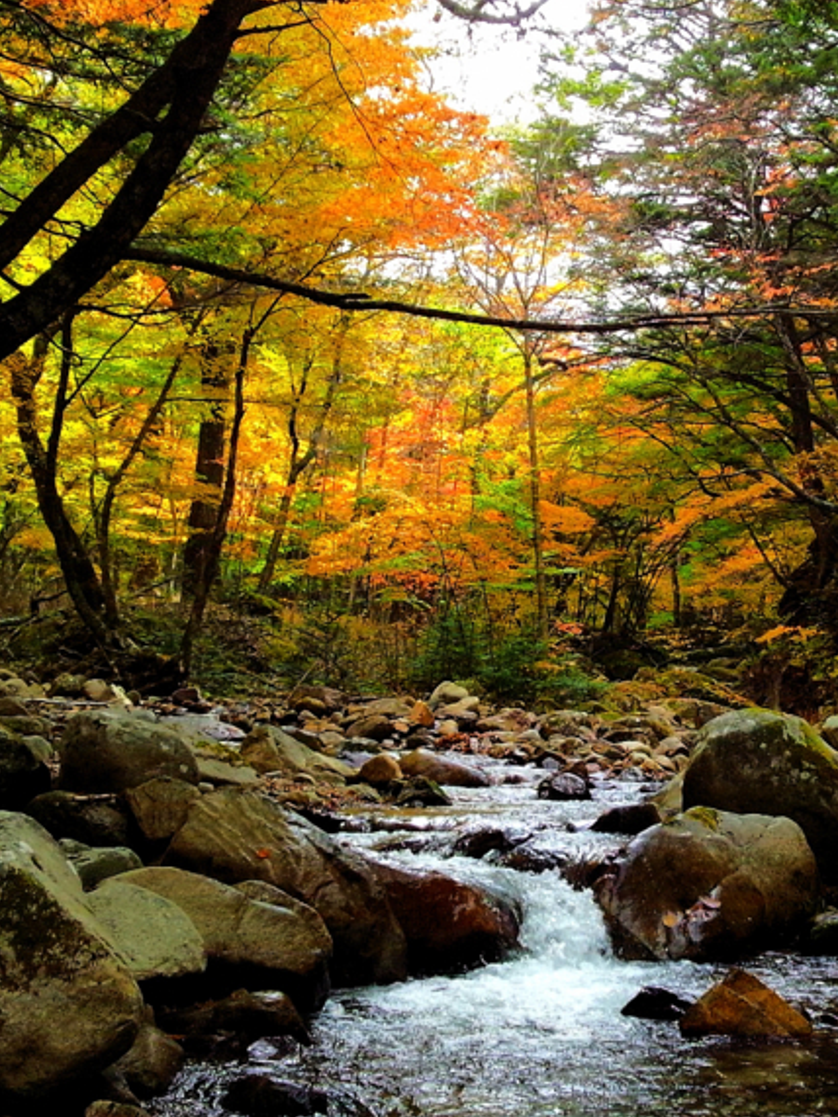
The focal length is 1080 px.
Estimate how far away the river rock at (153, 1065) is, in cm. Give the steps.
Edge pixels: (170, 1036), (132, 1091)
True size: about 24.0 cm
Apparent size = sqrt((170 - 132)^2 + (1091 - 1036)^2) = 67 px
Distance = focal length * true size / apparent size = 1080 * 24.0 / 67 = 386.9 cm
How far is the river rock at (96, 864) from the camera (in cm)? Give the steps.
Edge pixels: (80, 883), (139, 856)
True size: about 30.0 cm
Apparent size = sqrt((139 - 80)^2 + (883 - 856)^2) = 65 px
Distance = focal length * true size / apparent size = 1080 * 30.0 / 65 = 498.5 cm
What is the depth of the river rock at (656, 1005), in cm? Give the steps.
Edge pixels: (626, 1002), (688, 1009)
True size: about 30.2 cm
Apparent size = sqrt((688 - 626)^2 + (1009 - 1002)^2) = 62 px
Distance = focal length * true size / apparent size = 1080 * 30.2 / 62 = 526.1 cm
